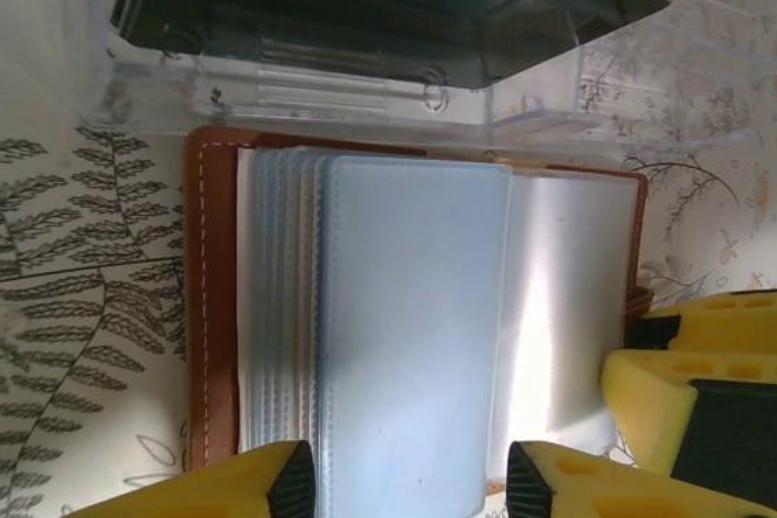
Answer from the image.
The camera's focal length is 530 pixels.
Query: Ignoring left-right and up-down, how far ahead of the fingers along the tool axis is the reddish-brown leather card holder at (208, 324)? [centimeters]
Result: 2.2 cm
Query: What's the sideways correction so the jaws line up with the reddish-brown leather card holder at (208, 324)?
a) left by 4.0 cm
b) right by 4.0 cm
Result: a) left by 4.0 cm
